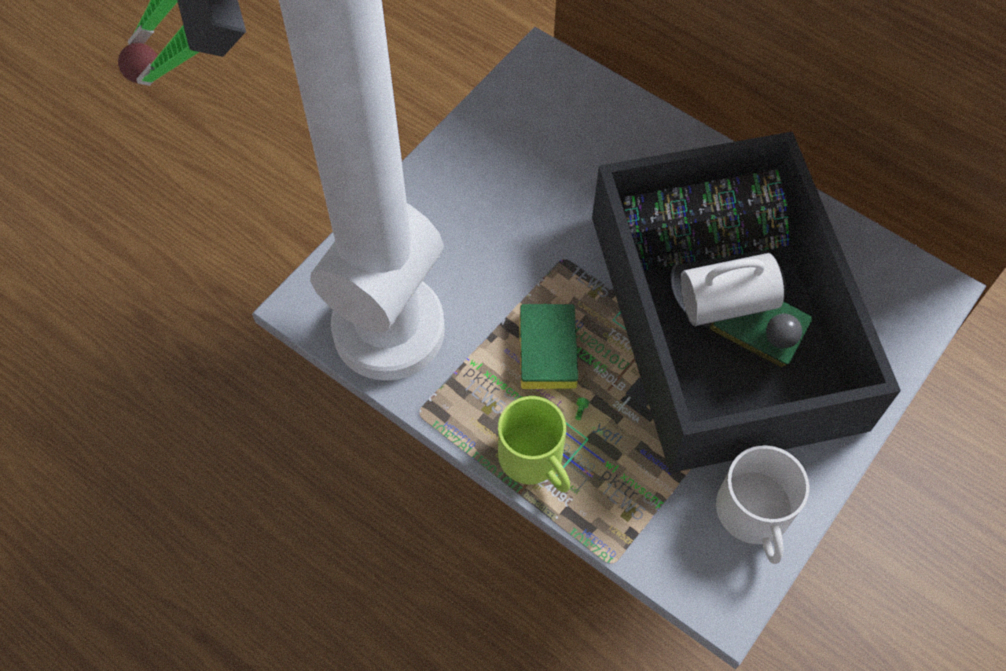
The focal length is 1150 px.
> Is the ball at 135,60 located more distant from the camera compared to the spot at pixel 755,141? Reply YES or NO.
NO
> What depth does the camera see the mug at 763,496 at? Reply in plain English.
It's 1.39 m away.
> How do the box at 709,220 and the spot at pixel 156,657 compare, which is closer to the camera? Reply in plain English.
The box at 709,220 is closer to the camera.
